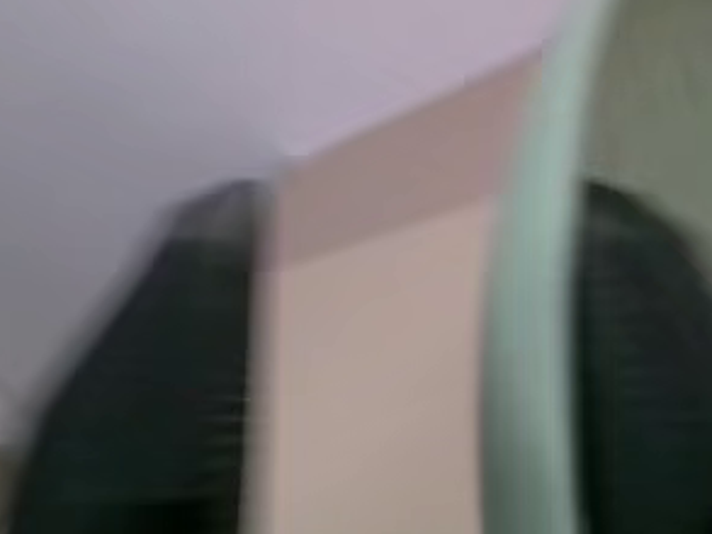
- pixel <215, 76> depth value: 0.845 m
- pixel <513, 510> distance to camera: 0.073 m
- distance from pixel <696, 251> to pixel <708, 326>: 0.010 m
- pixel <708, 326> z distance from camera: 0.070 m
- pixel <164, 260> distance from viewpoint: 0.076 m
- pixel <611, 297> range from camera: 0.073 m
